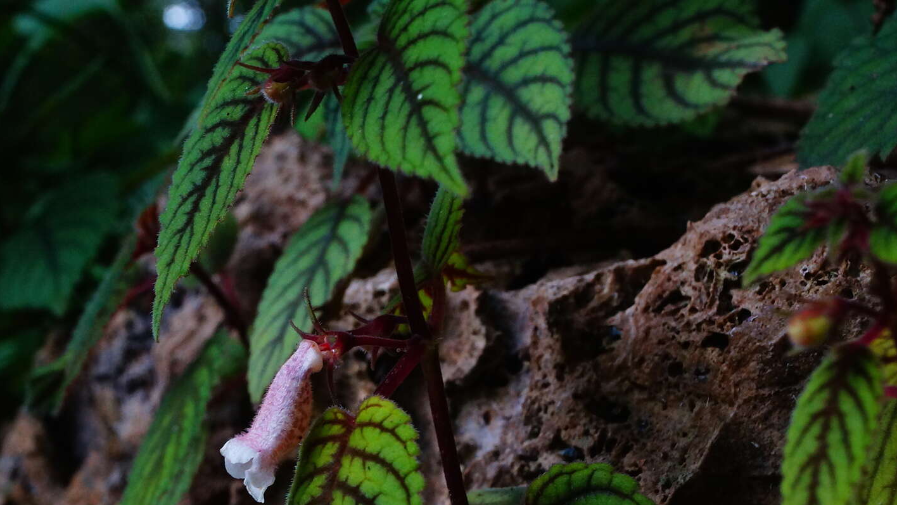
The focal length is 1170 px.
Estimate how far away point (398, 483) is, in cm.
21.7
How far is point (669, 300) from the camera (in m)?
0.275
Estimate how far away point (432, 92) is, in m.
0.211
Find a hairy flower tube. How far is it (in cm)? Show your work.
Position in the image: (275, 422)
Edges: (244, 485), (315, 344)
Size in pixels = sqrt((315 - 244)**2 + (485 - 344)**2) = 158 px
Physical size ~ 3.2 cm
Distance from the camera = focal length * physical size / size in pixels = 1170 * 3.2 / 158 = 23.7 cm
